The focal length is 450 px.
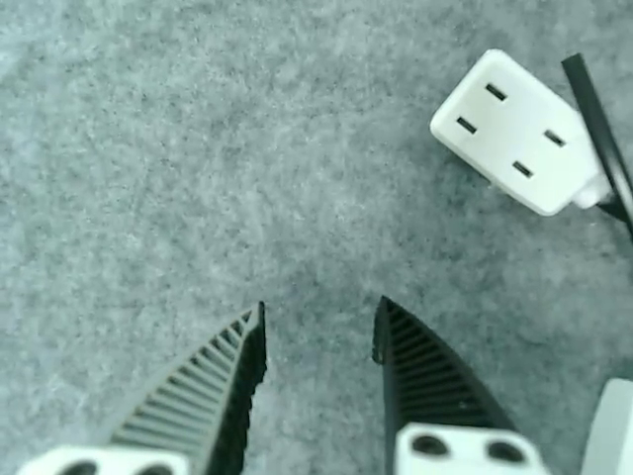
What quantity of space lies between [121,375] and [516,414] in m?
0.129

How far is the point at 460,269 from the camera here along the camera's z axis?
0.498 feet

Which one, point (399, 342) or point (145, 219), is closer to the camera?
point (399, 342)

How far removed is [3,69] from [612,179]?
197 mm

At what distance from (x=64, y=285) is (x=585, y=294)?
173 mm

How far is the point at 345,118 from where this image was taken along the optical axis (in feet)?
0.507

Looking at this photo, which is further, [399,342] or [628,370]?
[628,370]

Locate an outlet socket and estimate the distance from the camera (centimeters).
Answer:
(519, 134), 13.2 centimeters

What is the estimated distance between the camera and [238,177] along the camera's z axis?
5.94 inches

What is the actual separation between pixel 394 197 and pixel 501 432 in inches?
3.49

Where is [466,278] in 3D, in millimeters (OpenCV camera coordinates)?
(51, 14, 152)

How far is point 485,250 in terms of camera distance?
0.501 ft

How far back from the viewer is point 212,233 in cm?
14.9

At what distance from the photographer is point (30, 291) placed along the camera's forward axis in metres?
0.145

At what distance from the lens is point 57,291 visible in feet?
0.478

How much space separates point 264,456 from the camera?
14.3cm

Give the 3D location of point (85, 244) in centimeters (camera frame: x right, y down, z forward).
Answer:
(-7.5, 0.2, 14.7)
